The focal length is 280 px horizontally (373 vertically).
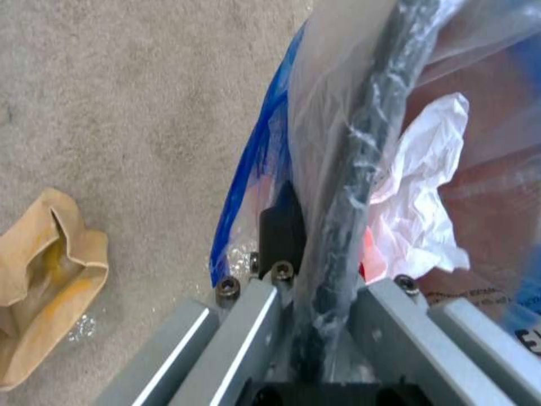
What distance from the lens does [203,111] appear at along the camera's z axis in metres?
0.42

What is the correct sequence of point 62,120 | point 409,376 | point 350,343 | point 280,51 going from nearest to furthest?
point 409,376 < point 350,343 < point 62,120 < point 280,51

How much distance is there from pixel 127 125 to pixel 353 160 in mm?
390

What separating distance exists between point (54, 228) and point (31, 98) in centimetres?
14.2

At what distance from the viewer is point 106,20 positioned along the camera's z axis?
1.218 ft

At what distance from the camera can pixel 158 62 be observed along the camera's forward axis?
39.6 cm

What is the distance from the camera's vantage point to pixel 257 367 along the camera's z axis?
8.0 cm

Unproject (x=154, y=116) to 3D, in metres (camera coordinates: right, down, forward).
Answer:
(-0.167, -0.093, 0.398)

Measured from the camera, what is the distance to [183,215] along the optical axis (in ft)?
1.36

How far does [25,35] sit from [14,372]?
301 millimetres

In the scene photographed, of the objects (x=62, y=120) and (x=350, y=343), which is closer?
(x=350, y=343)

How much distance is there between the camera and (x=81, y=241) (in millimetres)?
333

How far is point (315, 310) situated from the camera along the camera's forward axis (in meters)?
0.09

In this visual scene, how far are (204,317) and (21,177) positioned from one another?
1.307 ft

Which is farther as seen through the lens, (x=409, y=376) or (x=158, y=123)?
(x=158, y=123)

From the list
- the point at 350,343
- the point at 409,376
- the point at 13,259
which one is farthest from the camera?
the point at 13,259

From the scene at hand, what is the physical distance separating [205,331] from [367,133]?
0.06 metres

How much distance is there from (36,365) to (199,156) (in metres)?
0.27

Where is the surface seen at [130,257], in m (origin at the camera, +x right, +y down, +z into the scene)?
(-0.199, 0.060, 0.391)

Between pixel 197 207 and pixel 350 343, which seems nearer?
pixel 350 343

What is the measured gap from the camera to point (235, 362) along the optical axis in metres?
0.07

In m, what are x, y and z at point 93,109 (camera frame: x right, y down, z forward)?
(-0.240, -0.094, 0.371)

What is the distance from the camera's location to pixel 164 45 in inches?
15.67
